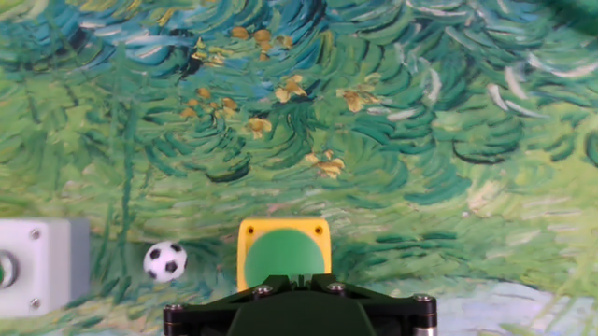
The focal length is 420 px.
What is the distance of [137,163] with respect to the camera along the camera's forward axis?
0.392 metres

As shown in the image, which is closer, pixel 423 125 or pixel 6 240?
pixel 6 240

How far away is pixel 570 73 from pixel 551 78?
20 millimetres

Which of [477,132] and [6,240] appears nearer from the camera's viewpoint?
[6,240]

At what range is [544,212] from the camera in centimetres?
40.9

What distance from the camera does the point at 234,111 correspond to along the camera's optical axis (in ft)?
1.303

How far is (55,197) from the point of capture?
388 millimetres

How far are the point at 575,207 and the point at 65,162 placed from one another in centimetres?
48.4

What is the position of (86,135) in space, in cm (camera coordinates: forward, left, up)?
(38.9, 19.9, 3.5)

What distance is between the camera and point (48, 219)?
0.336m

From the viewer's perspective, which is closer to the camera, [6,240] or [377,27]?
[6,240]

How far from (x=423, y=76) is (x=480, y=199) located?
13.0cm

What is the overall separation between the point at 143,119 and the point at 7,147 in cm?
12.6

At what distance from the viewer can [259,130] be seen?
0.398 meters

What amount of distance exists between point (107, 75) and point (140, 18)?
0.061m

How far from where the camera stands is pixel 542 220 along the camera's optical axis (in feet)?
1.341

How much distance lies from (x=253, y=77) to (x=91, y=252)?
0.220 meters

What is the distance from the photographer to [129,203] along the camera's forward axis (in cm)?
39.0

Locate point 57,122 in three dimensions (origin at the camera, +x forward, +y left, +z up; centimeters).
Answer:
(38.9, 22.5, 4.7)

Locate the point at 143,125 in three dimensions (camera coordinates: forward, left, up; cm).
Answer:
(39.2, 14.8, 4.5)

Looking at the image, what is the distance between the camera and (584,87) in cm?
41.3
